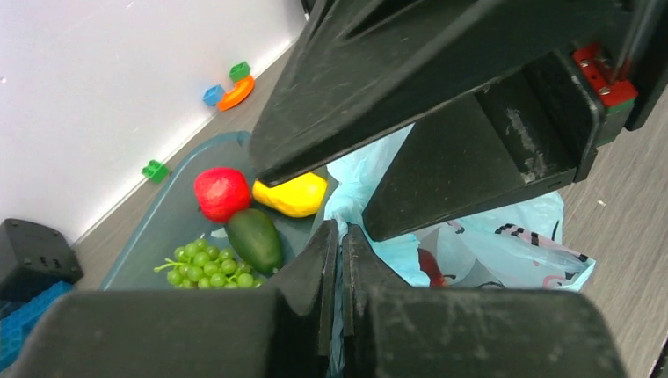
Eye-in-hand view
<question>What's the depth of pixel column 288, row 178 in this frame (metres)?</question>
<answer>0.086 m</answer>
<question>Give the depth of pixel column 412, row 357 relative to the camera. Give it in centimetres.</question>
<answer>3.3 cm</answer>
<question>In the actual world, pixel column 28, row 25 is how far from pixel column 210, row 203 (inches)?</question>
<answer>13.1 in</answer>
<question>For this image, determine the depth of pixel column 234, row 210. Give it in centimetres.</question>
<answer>51.5 cm</answer>
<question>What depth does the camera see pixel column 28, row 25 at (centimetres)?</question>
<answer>50.0 cm</answer>
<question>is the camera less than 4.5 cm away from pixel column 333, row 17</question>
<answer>No</answer>
